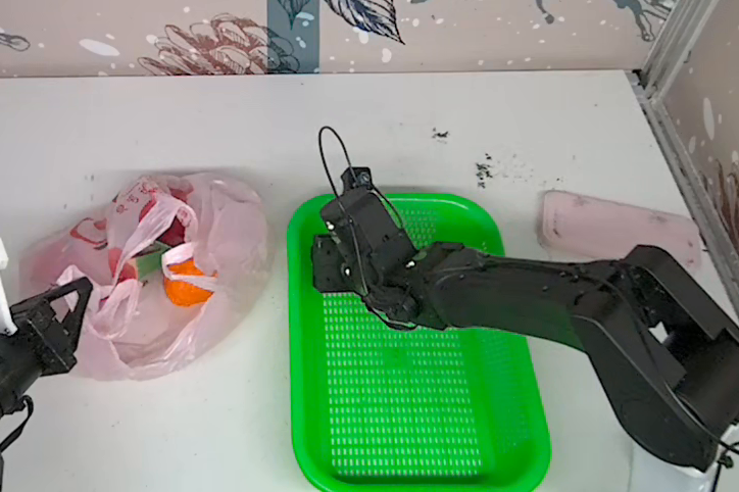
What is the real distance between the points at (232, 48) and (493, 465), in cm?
74.1
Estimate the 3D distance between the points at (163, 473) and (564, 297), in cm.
52.6
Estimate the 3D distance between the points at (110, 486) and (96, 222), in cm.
31.6
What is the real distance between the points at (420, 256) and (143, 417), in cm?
39.3
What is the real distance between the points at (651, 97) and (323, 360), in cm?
78.7
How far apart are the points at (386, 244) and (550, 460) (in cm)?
27.9
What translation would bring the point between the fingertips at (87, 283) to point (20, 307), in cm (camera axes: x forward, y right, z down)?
-7.3, -4.5, 0.9
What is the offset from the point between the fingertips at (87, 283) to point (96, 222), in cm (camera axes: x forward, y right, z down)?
19.7, -3.5, -4.3
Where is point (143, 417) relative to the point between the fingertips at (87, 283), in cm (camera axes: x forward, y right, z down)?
10.9, 4.0, 18.0
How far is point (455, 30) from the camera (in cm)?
123.5
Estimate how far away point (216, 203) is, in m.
0.905
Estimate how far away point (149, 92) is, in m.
1.300
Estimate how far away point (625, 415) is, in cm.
53.2
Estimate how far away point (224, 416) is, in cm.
89.0
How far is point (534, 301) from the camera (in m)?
0.585
